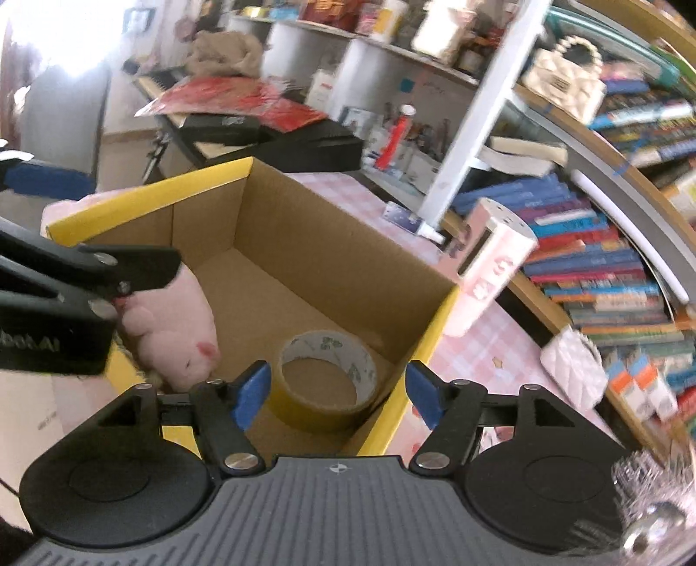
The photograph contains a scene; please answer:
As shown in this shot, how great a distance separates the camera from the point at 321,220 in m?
0.301

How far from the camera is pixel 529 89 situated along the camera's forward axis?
37.8 cm

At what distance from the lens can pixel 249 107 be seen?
2.097ft

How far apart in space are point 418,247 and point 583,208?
314mm

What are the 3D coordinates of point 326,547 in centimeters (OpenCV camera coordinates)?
(-0.1, 3.7, 3.6)

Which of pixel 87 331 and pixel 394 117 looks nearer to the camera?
pixel 87 331

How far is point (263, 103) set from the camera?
0.666m

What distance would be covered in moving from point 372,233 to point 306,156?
15.54 inches

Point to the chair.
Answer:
(65, 109)

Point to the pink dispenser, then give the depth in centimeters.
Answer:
[492, 266], 32.1 centimeters

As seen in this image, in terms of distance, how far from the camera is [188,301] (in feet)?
0.723

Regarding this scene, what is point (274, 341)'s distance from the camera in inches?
11.88

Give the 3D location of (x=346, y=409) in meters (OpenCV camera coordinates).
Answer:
(0.007, 0.088, 0.227)

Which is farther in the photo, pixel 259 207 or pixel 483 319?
pixel 483 319

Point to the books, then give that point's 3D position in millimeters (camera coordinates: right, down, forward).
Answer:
(609, 244), at (468, -77, 407)

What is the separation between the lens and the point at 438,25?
0.384 metres

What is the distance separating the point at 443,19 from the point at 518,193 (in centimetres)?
34.1

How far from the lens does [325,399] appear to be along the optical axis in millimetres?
274

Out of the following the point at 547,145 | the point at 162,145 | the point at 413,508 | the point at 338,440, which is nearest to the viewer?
the point at 413,508

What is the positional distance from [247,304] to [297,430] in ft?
0.454
